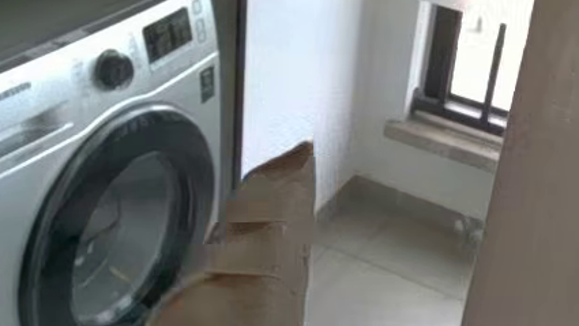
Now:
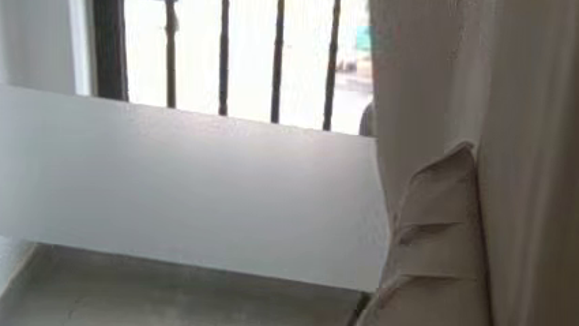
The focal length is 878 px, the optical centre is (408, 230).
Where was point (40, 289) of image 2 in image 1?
[348, 215]
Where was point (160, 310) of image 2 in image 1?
[445, 254]
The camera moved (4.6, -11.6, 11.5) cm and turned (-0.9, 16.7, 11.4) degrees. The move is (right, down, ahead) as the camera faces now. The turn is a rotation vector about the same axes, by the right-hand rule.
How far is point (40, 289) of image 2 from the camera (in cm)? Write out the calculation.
Same point in image 1: (348, 215)
Lens distortion: small
Corrected for the turn = (348, 215) rotated by (0.9, -16.7, -11.4) degrees = (76, 239)
Parallax in y = 239 - 289 = -50 px
Pixels from centre = 239 - 230 = 9 px
Depth = (focal length * move down - pixels from centre * move ahead) / parallax = (878 * (-11.6) - 9 * 11.5) / (-50) = (-10184.8 - 103.5) / (-50) = -10288.3 / (-50) = 205.8 cm
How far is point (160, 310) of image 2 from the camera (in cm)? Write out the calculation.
Same point in image 1: (445, 254)
Lens distortion: small
Corrected for the turn = (445, 254) rotated by (0.9, -16.7, -11.4) degrees = (189, 259)
Parallax in y = 259 - 310 = -51 px
Pixels from centre = 259 - 230 = 29 px
Depth = (focal length * move down - pixels from centre * move ahead) / parallax = (878 * (-11.6) - 29 * 11.5) / (-51) = (-10184.8 - 333.5) / (-51) = -10518.3 / (-51) = 206.2 cm
